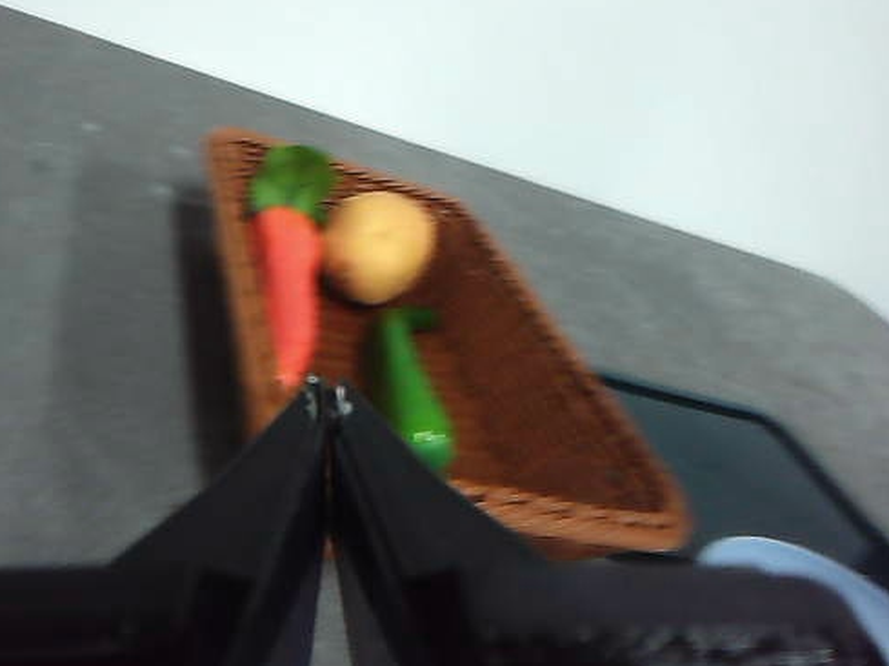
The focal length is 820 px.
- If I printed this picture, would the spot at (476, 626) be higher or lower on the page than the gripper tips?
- In the picture, the spot at (476, 626) appears lower than the gripper tips.
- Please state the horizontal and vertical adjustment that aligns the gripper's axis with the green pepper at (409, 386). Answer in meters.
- It's 0.037 m right and 0.124 m down in the gripper's frame.
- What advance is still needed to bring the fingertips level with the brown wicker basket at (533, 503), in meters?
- 0.141 m from the fingertips.
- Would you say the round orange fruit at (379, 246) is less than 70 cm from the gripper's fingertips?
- Yes
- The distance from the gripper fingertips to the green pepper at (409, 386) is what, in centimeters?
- Distance is 25.3 cm.
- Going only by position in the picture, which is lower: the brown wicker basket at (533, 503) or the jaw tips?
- In the picture, the brown wicker basket at (533, 503) appears lower than the jaw tips.
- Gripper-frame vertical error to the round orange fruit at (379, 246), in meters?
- The gripper should go 0.092 m down.
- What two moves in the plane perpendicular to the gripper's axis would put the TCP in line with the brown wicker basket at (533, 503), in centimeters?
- You'd move 7.7 cm right and 12.8 cm down.
